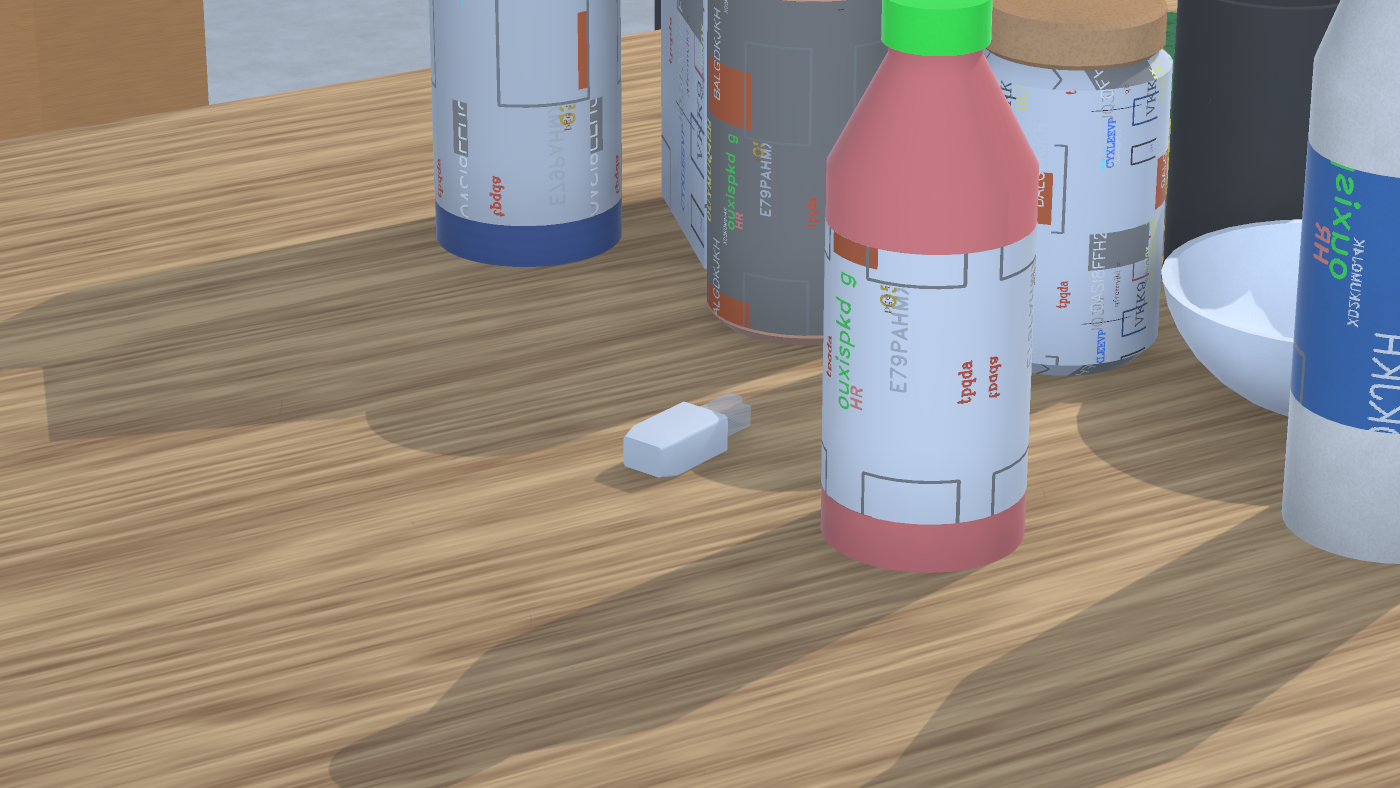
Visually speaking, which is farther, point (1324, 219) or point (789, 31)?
point (789, 31)

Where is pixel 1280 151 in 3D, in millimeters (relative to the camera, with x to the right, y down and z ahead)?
(189, -79, 1158)

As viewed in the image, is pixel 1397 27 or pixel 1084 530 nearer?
pixel 1397 27

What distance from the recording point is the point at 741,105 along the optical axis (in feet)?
3.71

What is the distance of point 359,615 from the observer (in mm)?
977

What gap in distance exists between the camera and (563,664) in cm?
95.1

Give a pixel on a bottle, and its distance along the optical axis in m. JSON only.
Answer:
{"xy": [929, 303], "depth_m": 0.970}

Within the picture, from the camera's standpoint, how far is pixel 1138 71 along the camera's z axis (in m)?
1.10

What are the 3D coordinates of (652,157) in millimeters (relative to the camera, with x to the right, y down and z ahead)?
(-18, -88, 1328)

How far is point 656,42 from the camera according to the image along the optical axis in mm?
1459

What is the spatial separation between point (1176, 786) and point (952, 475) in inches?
5.32

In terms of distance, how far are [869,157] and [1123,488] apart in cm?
15.0

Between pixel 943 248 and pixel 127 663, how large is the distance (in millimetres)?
246

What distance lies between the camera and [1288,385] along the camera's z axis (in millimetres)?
1072

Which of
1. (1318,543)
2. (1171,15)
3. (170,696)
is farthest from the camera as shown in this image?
(1171,15)

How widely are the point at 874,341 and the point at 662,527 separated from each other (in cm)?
9.3

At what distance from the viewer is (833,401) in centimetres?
100.0

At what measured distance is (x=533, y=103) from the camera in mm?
1200
